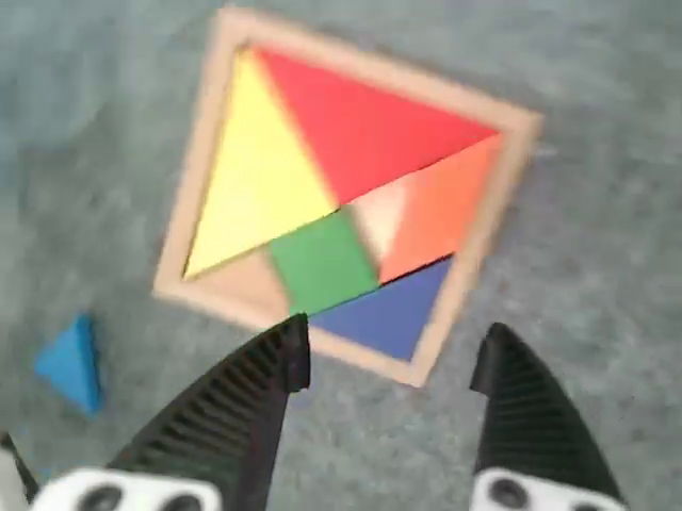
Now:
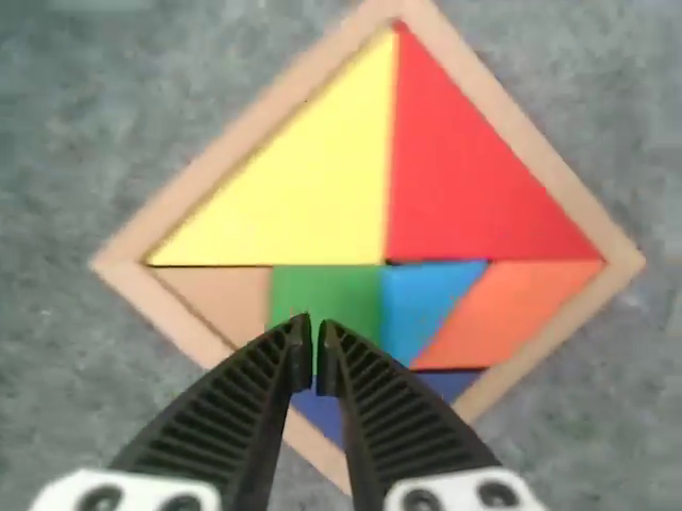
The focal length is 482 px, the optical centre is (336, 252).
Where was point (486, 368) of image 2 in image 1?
[462, 252]
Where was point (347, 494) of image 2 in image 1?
[399, 380]
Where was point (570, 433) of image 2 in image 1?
[555, 275]
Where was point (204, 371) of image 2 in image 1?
hidden
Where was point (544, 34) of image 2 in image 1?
out of view
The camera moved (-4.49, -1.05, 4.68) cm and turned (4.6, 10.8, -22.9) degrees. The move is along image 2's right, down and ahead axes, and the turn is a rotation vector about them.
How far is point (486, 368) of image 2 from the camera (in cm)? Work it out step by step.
Match in image 1: (462, 252)
Lens distortion: small
Without the rotation = (462, 252) rotated by (-4.6, -10.8, 22.9) degrees = (354, 320)
Disparity in x = 354 − 486 = -132 px
Pixels from centre = 354 − 336 = 18 px
Depth = (focal length × move right − pixels from centre × move ahead) / disparity = (482 × (-4.49) − 18 × 4.68) / (-132) = (-2164.18 − 84.24) / (-132) = -2248.42 / (-132) = 17.0 cm
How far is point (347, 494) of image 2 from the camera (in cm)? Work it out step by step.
Match in image 1: (399, 380)
Lens distortion: small
Without the rotation = (399, 380) rotated by (-4.6, -10.8, 22.9) degrees = (246, 419)
Disparity in x = 246 − 347 = -101 px
Pixels from centre = 246 − 336 = -90 px
Depth = (focal length × move right − pixels from centre × move ahead) / disparity = (482 × (-4.49) − (-90) × 4.68) / (-101) = (-2164.18 − (-421.2)) / (-101) = -1742.98 / (-101) = 17.3 cm
